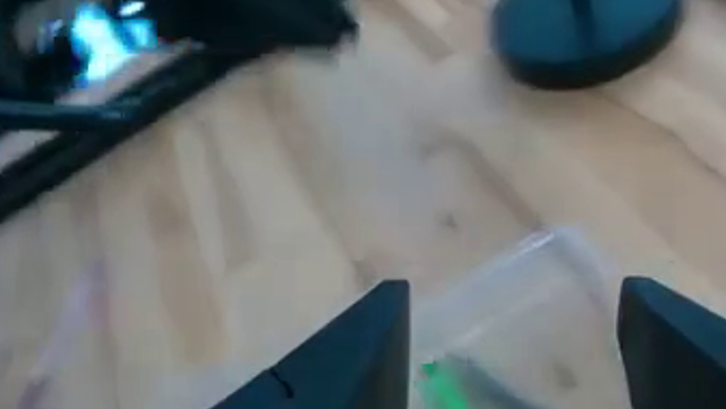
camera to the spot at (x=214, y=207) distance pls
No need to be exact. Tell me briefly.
614 millimeters from the camera.

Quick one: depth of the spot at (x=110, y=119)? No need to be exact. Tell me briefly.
About 757 millimeters.

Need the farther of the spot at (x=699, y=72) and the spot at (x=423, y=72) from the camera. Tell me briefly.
The spot at (x=423, y=72) is the farther one.

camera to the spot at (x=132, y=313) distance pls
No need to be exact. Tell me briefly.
571 millimeters from the camera.

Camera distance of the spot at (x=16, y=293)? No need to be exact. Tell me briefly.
Roughly 670 millimeters from the viewpoint.

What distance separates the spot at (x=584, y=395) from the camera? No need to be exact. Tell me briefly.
I'd say 349 millimeters.

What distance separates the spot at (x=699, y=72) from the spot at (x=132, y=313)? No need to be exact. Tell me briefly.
Looks like 456 millimeters.

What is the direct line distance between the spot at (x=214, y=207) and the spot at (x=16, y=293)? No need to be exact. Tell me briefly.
Somewhere around 206 millimeters.

